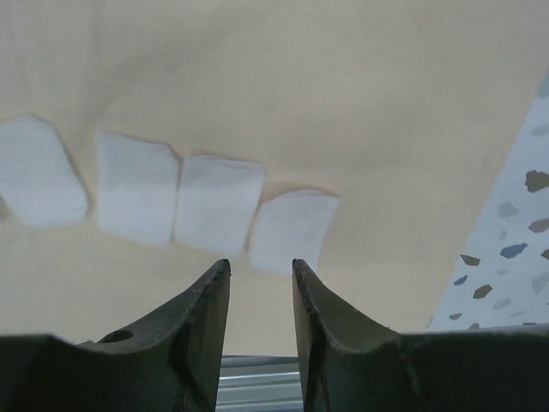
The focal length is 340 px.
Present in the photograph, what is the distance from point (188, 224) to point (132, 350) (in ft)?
0.546

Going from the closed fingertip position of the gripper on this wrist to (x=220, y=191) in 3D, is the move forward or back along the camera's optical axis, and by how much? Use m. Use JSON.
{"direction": "forward", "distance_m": 0.058}

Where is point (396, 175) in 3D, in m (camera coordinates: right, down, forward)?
(0.072, -0.021, 0.206)

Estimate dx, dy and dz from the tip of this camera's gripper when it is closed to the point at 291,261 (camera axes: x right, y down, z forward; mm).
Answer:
(16, 13, 89)

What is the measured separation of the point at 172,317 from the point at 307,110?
5.32 inches

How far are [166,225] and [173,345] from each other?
16.2 cm

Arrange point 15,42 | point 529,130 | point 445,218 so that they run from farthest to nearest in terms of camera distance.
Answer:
point 445,218, point 529,130, point 15,42

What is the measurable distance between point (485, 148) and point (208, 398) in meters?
0.201

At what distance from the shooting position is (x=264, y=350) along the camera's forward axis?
0.288 m

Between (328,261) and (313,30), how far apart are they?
0.483ft

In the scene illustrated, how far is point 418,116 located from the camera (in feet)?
0.616

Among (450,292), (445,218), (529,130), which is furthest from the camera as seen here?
(450,292)

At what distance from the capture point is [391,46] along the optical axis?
0.169 meters

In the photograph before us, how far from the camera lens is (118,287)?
0.804 feet

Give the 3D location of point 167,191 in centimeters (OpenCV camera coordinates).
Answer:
(-6.9, -1.0, 20.5)

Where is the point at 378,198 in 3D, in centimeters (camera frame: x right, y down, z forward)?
(6.3, -0.6, 21.4)

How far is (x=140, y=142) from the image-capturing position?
188mm

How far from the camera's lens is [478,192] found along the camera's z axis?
216mm

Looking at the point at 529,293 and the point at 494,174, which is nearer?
the point at 494,174

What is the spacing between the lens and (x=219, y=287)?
0.366ft

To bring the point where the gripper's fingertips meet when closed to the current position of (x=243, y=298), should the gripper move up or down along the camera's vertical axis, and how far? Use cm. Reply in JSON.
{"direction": "down", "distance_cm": 4.4}

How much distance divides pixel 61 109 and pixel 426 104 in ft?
0.655

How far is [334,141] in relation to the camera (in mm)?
193

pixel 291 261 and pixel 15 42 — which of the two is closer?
pixel 15 42

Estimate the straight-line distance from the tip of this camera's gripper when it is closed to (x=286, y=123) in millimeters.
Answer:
83

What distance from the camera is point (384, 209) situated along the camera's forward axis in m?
0.219

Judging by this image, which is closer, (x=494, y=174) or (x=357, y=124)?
(x=357, y=124)
